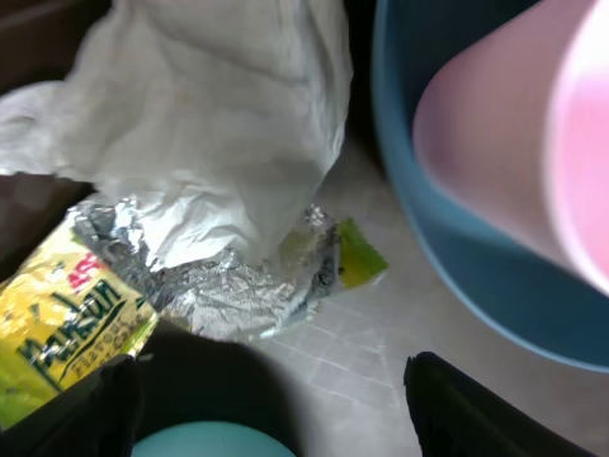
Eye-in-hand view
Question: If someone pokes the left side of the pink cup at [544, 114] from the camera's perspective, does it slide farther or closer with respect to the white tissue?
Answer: farther

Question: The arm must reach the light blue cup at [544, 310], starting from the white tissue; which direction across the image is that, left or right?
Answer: right

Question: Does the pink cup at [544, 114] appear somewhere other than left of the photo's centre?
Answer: yes

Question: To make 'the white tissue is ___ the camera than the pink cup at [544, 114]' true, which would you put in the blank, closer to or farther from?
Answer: farther from

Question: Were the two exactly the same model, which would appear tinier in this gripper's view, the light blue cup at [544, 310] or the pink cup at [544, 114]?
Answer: the light blue cup

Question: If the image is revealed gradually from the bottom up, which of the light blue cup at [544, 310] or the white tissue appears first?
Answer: the light blue cup

